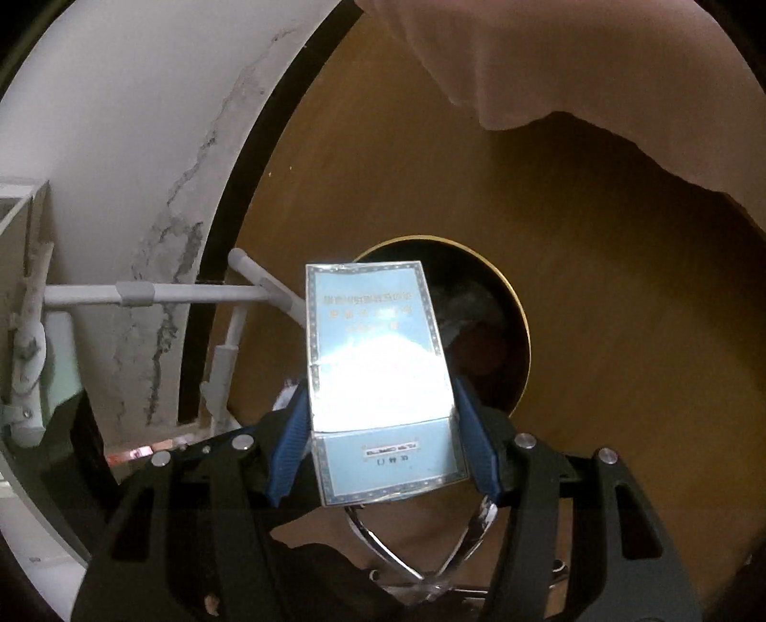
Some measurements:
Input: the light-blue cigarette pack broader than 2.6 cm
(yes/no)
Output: yes
